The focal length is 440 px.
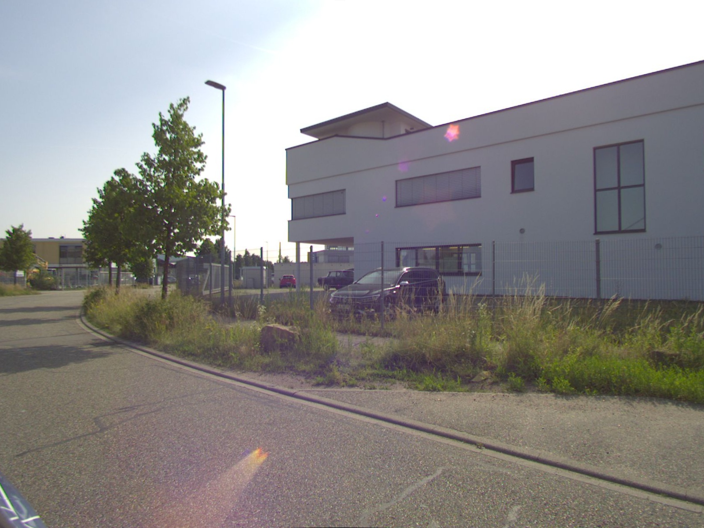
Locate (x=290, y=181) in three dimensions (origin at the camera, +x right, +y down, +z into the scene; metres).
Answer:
(-4.41, -5.73, 31.17)

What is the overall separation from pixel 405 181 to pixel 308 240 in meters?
8.32

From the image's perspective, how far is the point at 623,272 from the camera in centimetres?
1841

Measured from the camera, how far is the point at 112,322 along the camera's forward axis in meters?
11.7

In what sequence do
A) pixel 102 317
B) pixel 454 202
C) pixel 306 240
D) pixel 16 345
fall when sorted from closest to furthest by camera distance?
pixel 16 345 < pixel 102 317 < pixel 454 202 < pixel 306 240

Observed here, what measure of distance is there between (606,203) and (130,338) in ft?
66.4

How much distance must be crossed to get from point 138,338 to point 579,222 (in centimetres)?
1803

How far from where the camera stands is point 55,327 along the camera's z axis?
43.1 feet

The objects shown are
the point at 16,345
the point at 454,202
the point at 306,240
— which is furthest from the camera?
the point at 306,240

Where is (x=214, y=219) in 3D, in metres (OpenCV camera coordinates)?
(-3.28, -1.02, 10.38)

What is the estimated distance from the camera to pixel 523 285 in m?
20.9

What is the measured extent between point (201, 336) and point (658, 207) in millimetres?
17931

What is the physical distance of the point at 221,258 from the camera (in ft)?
52.6

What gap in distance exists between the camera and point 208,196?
10755 millimetres

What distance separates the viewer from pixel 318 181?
2940 centimetres

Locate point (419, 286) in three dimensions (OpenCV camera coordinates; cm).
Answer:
(154, 50, 1003)

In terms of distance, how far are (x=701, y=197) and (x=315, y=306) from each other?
15.4 metres

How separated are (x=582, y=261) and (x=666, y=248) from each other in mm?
2995

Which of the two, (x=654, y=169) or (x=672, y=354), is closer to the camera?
(x=672, y=354)

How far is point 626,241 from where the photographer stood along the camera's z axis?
724 inches

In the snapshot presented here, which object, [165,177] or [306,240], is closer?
[165,177]

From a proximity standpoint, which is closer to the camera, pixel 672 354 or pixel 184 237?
pixel 672 354

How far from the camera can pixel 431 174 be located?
24.1m
